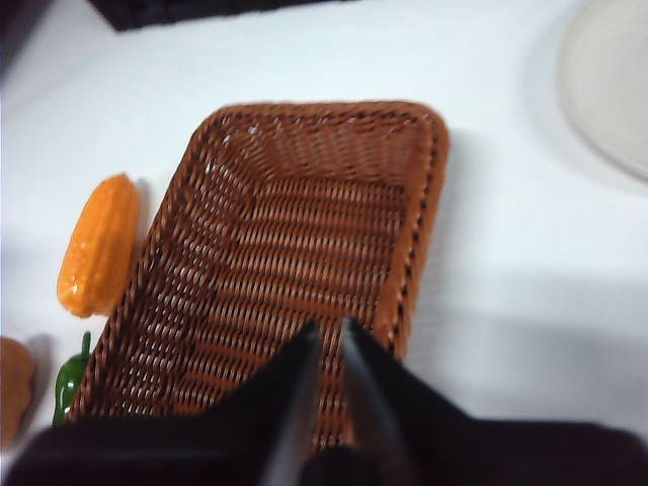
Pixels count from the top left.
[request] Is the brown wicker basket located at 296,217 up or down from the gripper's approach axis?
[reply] Down.
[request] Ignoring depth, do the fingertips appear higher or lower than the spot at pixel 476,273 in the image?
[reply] Lower.
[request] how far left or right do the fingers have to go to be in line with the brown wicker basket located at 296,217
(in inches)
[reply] 1.1 in to the left.
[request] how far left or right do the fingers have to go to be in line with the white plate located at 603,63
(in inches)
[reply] 7.7 in to the right.
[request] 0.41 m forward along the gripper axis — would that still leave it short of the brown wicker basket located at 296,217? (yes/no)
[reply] No.
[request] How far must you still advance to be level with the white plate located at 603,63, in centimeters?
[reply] 25.0 cm.
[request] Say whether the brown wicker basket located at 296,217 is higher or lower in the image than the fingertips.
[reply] Higher.
